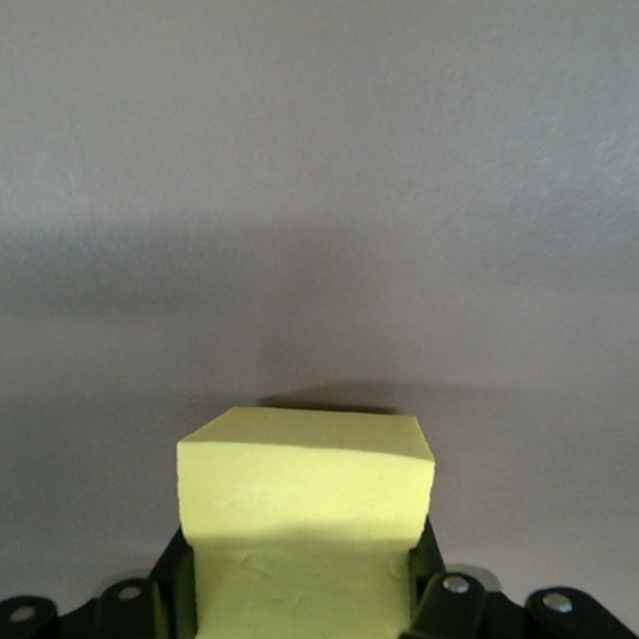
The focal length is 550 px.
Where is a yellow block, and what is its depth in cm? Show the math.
Pixel: (303, 503)
Opposite edges: (188, 540), (416, 540)
Span in pixels = 416 - 188 = 228 px
Real span ≈ 5.6 cm
Depth = focal length · real span / span in pixels = 550 · 5.6 / 228 = 13.5 cm
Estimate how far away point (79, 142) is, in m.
0.186
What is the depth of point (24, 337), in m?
0.202
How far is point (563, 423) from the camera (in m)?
0.199
